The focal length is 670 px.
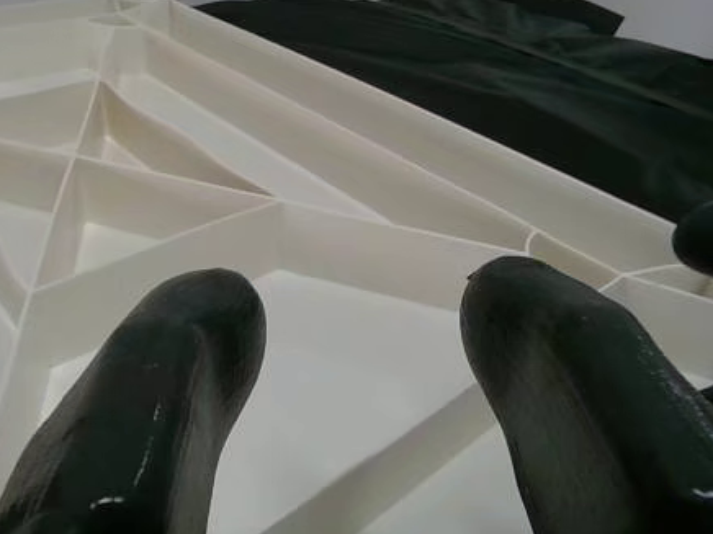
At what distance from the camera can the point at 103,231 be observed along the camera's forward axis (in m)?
0.252

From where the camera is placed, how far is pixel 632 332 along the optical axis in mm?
73

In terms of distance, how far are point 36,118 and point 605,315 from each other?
317 millimetres

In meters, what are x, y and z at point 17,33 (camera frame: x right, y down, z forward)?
(-0.204, -0.141, 0.379)

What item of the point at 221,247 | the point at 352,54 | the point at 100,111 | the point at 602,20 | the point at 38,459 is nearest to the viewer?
the point at 38,459

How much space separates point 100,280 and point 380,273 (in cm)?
9.7

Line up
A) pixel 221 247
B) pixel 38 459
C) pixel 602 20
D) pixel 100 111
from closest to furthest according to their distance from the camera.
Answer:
pixel 38 459 → pixel 221 247 → pixel 100 111 → pixel 602 20

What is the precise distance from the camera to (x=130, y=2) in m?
0.444

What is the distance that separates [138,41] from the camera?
406 mm

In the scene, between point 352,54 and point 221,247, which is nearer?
point 221,247

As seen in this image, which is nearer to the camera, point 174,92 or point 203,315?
point 203,315

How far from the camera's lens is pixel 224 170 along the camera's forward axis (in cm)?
30.0

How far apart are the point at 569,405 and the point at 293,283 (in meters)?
0.180

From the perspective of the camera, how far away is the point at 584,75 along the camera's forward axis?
0.506 metres

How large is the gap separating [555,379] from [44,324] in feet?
0.556

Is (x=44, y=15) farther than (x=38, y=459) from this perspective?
Yes

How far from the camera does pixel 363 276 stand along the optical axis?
24.4cm

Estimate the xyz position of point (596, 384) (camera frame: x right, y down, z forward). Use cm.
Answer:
(2.4, 1.2, 6.8)

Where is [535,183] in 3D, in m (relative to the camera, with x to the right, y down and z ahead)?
(0.072, -0.034, 0.278)

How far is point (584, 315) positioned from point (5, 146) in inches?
9.83

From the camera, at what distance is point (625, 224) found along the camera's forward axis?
0.819 feet

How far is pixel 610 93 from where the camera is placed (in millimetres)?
482

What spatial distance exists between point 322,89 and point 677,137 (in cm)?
23.3
